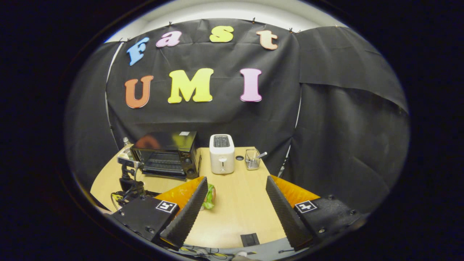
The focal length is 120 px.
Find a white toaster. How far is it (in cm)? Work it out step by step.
Location: (221, 147)
Edge pixels: (210, 154), (234, 153)
Size in the image = sqrt((234 - 210)**2 + (154 - 153)**2) = 24 px
Actual size ~ 11.2 cm
Depth = focal length * actual size / size in the image = 120 * 11.2 / 24 = 56.0 cm
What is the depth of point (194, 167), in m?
0.488
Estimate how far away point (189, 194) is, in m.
0.093
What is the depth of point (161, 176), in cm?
49.4
